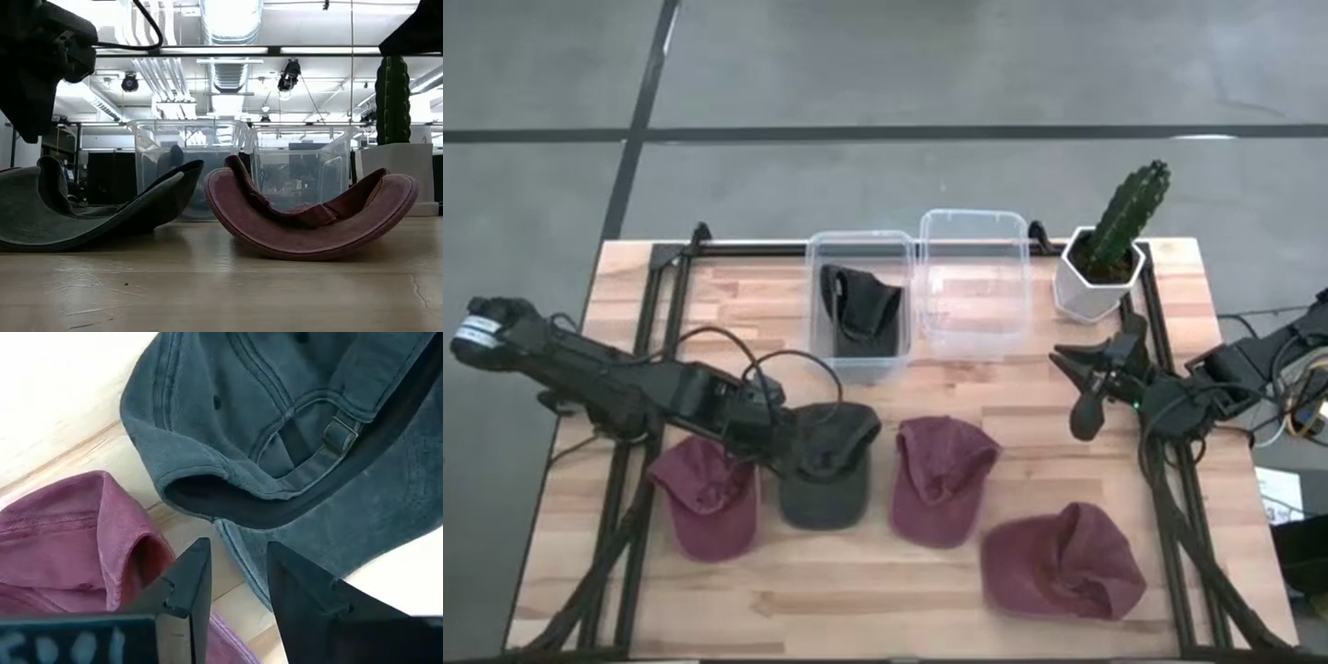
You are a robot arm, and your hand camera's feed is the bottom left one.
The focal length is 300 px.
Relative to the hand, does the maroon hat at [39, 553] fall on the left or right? Left, no doubt.
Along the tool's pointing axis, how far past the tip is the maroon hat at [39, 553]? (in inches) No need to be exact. 2 inches ahead.
